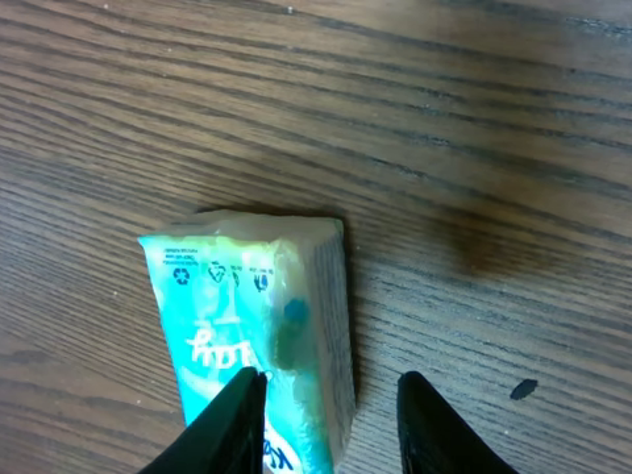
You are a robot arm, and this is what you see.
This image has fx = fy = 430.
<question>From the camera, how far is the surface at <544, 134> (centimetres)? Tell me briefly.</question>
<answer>Somewhere near 9.3 centimeters.</answer>
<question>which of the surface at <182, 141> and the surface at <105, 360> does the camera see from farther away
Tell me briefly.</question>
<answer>It would be the surface at <105, 360>.</answer>
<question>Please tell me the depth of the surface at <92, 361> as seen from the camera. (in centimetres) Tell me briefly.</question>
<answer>It's roughly 18.5 centimeters from the lens.</answer>
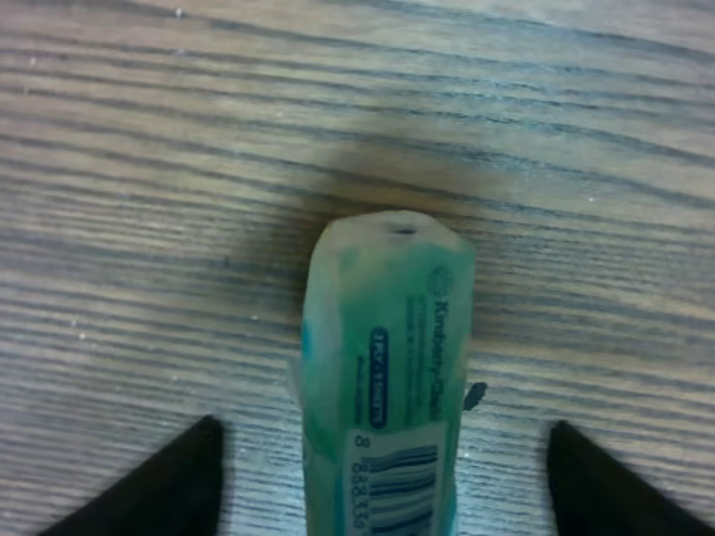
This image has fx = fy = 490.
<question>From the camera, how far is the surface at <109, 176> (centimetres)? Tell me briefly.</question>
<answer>Somewhere near 12.6 centimeters.</answer>
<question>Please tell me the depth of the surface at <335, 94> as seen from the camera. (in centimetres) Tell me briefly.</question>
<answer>It's roughly 11.5 centimeters from the lens.</answer>
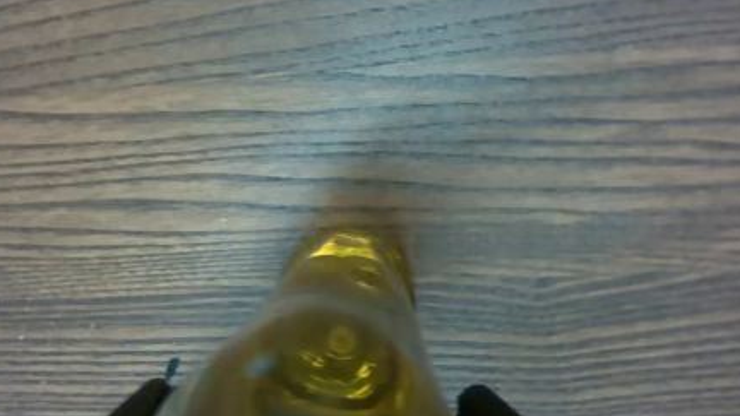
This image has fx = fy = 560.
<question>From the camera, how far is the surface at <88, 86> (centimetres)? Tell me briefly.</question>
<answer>Somewhere near 18.7 centimeters.</answer>
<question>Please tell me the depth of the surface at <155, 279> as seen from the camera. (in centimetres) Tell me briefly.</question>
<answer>It's roughly 19.1 centimeters from the lens.</answer>
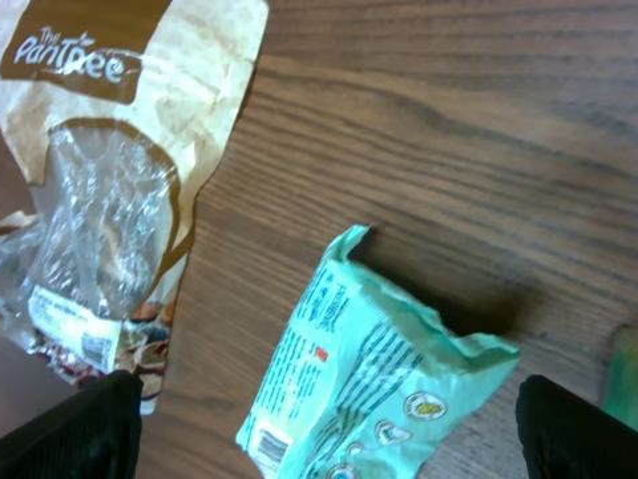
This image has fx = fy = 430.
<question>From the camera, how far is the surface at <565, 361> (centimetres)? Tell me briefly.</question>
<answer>Somewhere near 13.6 centimeters.</answer>
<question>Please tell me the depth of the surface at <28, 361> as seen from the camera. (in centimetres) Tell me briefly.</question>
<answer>It's roughly 33.0 centimeters from the lens.</answer>
